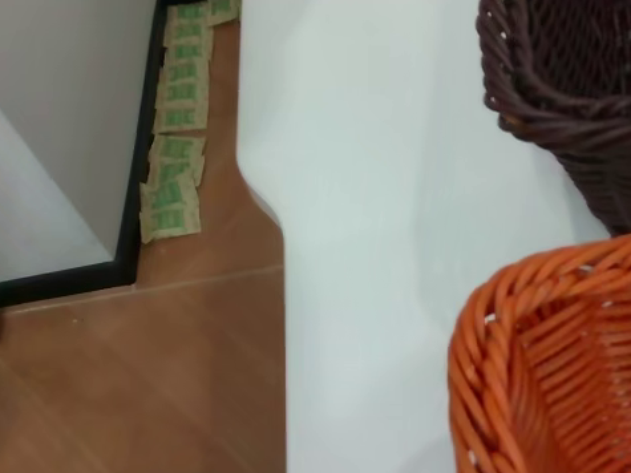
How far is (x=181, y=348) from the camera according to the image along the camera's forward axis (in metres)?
1.290

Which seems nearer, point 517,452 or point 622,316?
point 517,452

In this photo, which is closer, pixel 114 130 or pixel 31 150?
pixel 31 150

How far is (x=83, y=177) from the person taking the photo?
131.5 cm

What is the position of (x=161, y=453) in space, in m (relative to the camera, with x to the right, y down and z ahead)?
(-0.227, 0.320, 1.187)

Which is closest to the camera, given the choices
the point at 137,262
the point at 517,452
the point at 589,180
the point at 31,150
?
the point at 517,452

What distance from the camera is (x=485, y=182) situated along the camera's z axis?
1.145 ft

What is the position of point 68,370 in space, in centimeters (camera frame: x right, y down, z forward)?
(-40.4, 21.9, 132.1)

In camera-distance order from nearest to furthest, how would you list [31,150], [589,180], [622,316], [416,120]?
[622,316], [589,180], [416,120], [31,150]

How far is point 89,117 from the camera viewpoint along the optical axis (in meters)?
1.380

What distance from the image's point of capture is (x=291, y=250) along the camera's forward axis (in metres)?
0.355

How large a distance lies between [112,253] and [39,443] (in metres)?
0.326

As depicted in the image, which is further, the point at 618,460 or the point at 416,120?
the point at 416,120

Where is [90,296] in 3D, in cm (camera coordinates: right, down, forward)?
(-39.0, 10.5, 140.2)

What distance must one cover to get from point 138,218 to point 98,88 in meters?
0.241

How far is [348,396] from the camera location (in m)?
0.304

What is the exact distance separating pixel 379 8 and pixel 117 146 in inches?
43.47

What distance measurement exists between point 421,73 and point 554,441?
8.66 inches

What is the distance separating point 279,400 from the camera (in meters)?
1.187

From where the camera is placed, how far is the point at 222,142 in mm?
1558

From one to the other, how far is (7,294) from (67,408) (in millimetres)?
260

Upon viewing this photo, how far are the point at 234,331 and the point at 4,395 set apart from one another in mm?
396

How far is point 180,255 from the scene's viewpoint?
4.625 ft
